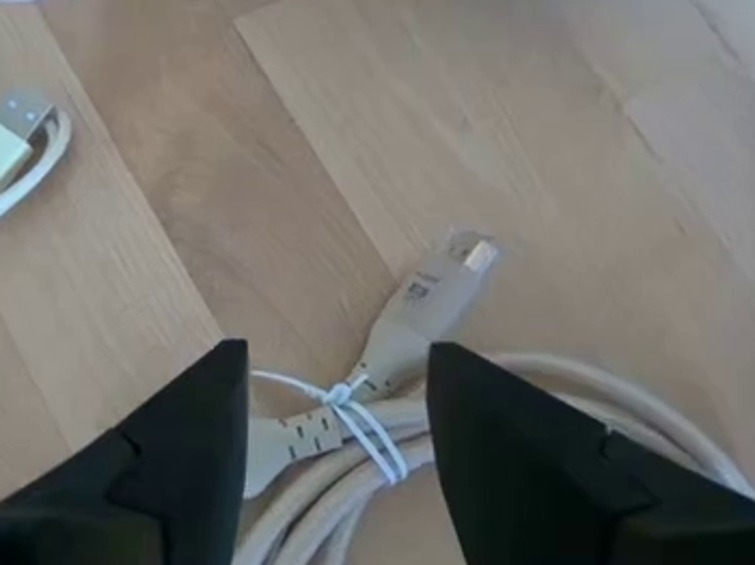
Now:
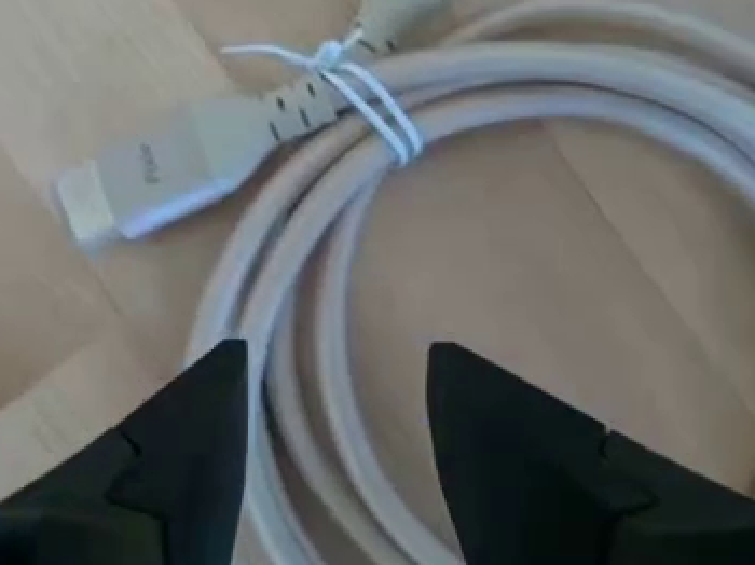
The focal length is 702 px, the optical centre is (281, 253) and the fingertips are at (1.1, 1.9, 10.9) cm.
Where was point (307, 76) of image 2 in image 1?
[322, 410]
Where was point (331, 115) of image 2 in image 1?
[337, 443]
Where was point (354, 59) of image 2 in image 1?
[358, 399]
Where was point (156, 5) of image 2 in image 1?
[201, 324]
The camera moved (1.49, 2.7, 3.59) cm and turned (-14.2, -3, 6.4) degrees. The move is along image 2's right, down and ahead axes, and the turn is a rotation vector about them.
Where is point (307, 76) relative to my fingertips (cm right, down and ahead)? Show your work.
In image 1: (322, 410)
Lens distortion: small
Without the rotation = (322, 410) rotated by (14.2, 3, -6.4) degrees = (365, 227)
Shift in y = 227 - 76 = 151 px
Pixels from centre = 227 - 253 = -26 px
Depth = (focal length * move down - pixels from centre * move ahead) / shift = (702 * 2.7 - (-26) * 3.59) / 151 = (1895.4 - (-93.34)) / 151 = 1988.74 / 151 = 13.2 cm
Right of the camera = (x - centre x) * depth / focal length = (307 - 281) * 13.2 / 702 = 0.5 cm
Down from the camera = (y - centre y) * depth / focal length = (76 - 253) * 13.2 / 702 = -3.3 cm
From the fingertips = (right, down, depth) - fingertips = (0.5, -3.3, 13.2) - (1.1, 1.9, 10.9) = (-0.6, -5.2, 2.3) cm
If I closed now, would that point be between the fingertips? no
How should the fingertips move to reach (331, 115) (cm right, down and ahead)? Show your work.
In image 1: (337, 443)
Lens distortion: small
Without the rotation = (337, 443) rotated by (14.2, 3, -6.4) degrees = (383, 256)
Shift in y = 256 - 115 = 141 px
Pixels from centre = 256 - 253 = 3 px
Depth = (focal length * move down - pixels from centre * move ahead) / shift = (702 * 2.7 - 3 * 3.59) / 141 = (1895.4 - 10.77) / 141 = 1884.63 / 141 = 13.4 cm
Right of the camera = (x - centre x) * depth / focal length = (331 - 281) * 13.4 / 702 = 1.0 cm
Down from the camera = (y - centre y) * depth / focal length = (115 - 253) * 13.4 / 702 = -2.6 cm
From the fingertips = (right, down, depth) - fingertips = (1.0, -2.6, 13.4) - (1.1, 1.9, 10.9) = (-0.1, -4.5, 2.5) cm
If I closed now, would that point be between the fingertips? no
